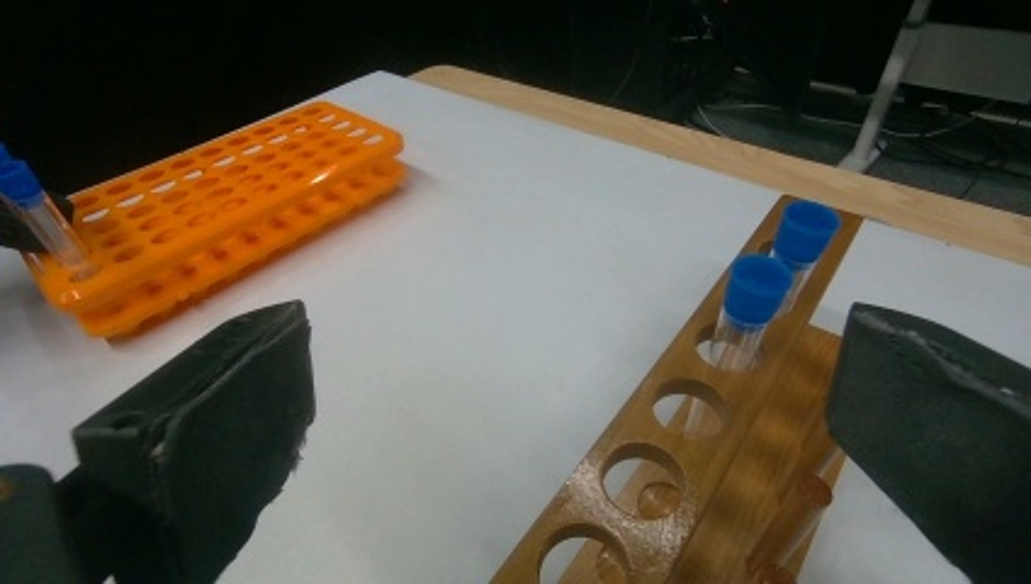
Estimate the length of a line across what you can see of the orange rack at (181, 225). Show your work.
Real span ≈ 23.9 cm
Opposite edges: (44, 292), (379, 125)
Apparent span = √((379 − 44)² + (292 − 125)²) = 374 px
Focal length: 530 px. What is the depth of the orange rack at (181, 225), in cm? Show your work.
Depth = focal length × real span ÷ apparent span = 530 × 23.9 ÷ 374 = 33.9 cm
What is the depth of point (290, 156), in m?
0.391
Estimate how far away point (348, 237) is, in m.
0.392
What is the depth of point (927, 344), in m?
0.068
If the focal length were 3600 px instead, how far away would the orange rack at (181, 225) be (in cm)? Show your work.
Depth = focal length × real span ÷ apparent span = 3600 × 23.9 ÷ 374 = 230.1 cm
